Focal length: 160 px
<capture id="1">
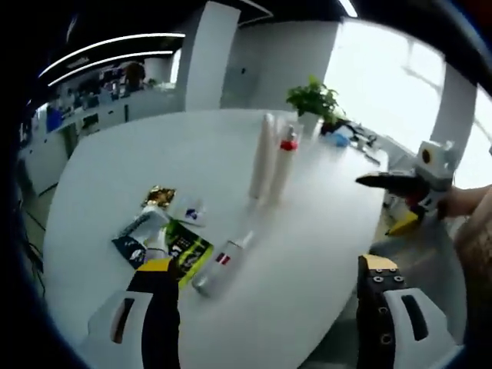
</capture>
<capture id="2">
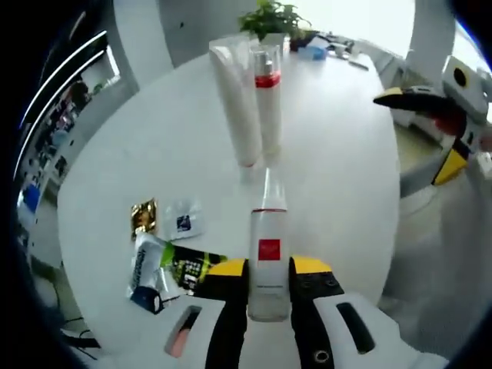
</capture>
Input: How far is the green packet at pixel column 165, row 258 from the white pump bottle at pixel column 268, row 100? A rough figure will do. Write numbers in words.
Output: Two hundred forty-two millimetres.
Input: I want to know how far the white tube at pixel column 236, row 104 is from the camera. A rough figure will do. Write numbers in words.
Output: One hundred thirty millimetres.
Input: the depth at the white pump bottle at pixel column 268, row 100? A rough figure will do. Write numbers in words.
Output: One hundred seventy-one millimetres.
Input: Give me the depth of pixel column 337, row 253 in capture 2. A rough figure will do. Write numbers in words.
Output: One hundred seventy-six millimetres.
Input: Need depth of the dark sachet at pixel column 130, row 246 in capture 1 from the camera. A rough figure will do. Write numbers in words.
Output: One hundred eighty-four millimetres.
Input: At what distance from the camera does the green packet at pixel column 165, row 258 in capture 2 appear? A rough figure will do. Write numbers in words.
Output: One hundred eighty-one millimetres.
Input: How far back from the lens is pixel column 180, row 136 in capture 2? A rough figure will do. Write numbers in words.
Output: Three hundred seven millimetres.
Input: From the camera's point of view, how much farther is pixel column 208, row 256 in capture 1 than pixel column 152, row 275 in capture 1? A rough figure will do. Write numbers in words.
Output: One hundred forty-six millimetres.
